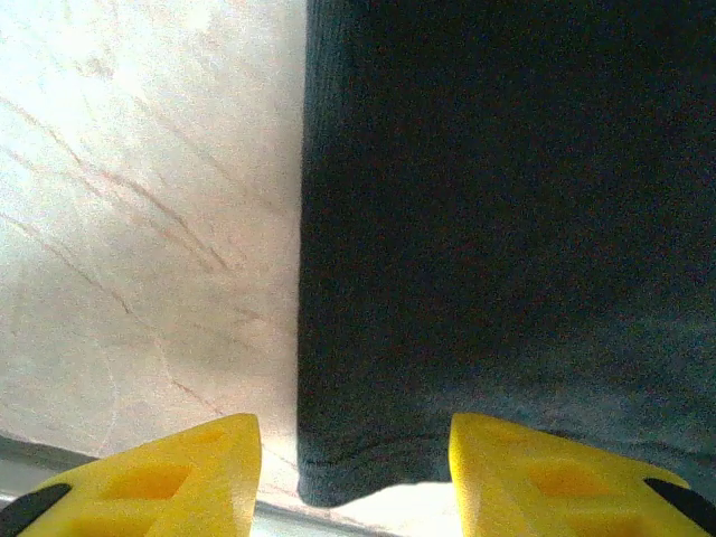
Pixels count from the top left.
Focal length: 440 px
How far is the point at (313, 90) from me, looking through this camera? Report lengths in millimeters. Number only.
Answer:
63
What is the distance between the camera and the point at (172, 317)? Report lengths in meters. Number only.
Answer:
0.090
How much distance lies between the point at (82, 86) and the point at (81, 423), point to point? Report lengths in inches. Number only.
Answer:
3.4
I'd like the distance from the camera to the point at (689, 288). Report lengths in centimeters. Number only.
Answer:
9.1
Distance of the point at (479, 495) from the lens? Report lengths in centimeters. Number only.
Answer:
7.4
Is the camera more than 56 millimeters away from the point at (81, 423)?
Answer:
yes
